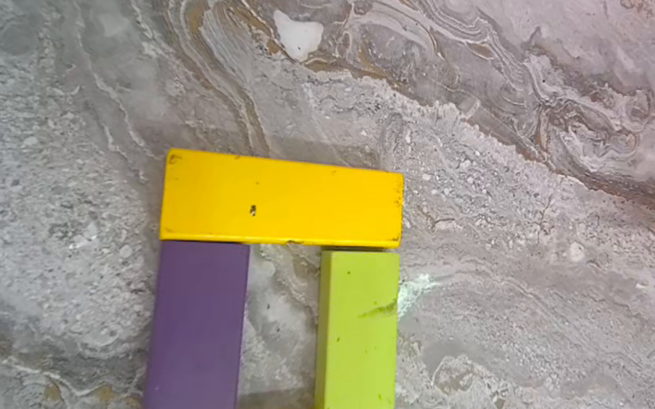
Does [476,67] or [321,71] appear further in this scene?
[476,67]

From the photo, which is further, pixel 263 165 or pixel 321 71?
pixel 321 71

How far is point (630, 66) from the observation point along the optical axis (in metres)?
0.285

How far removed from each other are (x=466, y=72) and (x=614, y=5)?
119mm

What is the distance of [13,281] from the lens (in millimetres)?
195

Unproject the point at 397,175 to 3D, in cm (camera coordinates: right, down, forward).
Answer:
(3.1, -1.2, 22.1)

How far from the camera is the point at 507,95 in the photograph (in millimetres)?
258

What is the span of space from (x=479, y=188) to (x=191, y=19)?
0.143 meters

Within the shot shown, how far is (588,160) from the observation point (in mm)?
272

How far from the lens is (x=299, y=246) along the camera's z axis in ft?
0.731

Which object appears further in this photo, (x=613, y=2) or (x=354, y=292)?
(x=613, y=2)

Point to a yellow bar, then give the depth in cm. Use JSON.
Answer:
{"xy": [282, 199], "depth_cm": 20.6}

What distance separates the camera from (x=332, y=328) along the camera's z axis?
21.0 cm

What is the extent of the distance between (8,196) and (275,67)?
0.325 ft

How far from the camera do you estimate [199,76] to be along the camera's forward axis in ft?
0.704

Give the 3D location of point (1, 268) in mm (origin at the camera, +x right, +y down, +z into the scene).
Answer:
(-101, 19, 195)

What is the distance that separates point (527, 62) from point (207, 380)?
204mm

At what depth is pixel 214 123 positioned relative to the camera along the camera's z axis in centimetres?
21.5
